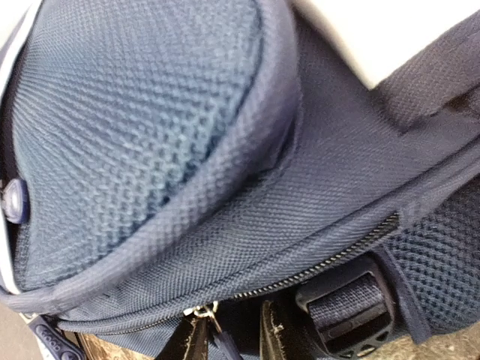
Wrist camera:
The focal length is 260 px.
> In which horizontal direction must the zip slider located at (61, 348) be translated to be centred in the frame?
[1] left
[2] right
2
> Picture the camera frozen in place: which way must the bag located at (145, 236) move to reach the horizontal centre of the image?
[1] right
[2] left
1
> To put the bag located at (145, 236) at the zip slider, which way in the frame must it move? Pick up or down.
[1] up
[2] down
2
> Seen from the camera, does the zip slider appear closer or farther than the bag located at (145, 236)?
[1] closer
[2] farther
2
